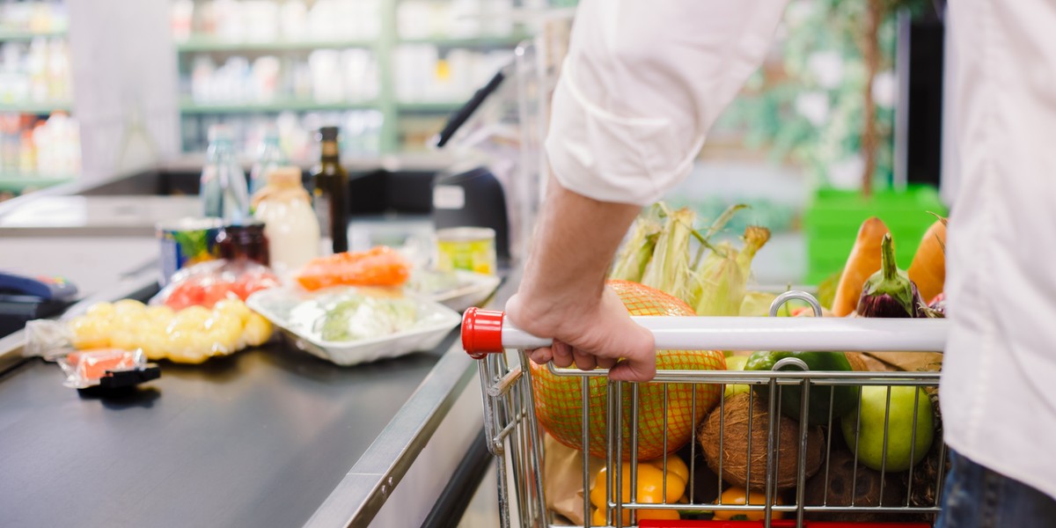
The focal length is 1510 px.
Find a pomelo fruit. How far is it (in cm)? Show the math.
Pixel: (651, 395)
Endpoints: (546, 429), (722, 353)
Apparent size = √((722 - 546)² + (429 - 353)²) = 192 px
Real size ≈ 17.2 cm
Depth = focal length × real size / apparent size = 1510 × 17.2 / 192 = 135.3 cm
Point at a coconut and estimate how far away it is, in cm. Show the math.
Pixel: (757, 443)
Endpoints: (700, 429), (822, 460)
Apparent size = √((822 - 700)² + (460 - 429)²) = 126 px
Real size ≈ 11.0 cm
Depth = focal length × real size / apparent size = 1510 × 11.0 / 126 = 131.8 cm
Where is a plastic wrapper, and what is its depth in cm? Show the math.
Pixel: (154, 331)
Endpoints: (27, 333), (273, 328)
Apparent size = √((273 - 27)² + (333 - 328)²) = 246 px
Real size ≈ 26.8 cm
Depth = focal length × real size / apparent size = 1510 × 26.8 / 246 = 164.5 cm
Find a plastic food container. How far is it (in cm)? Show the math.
Pixel: (352, 349)
Endpoints: (246, 303), (458, 324)
Apparent size = √((458 - 246)² + (324 - 303)²) = 213 px
Real size ≈ 23.3 cm
Depth = focal length × real size / apparent size = 1510 × 23.3 / 213 = 165.2 cm
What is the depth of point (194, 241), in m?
1.872
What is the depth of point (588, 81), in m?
1.094
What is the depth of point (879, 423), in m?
1.315
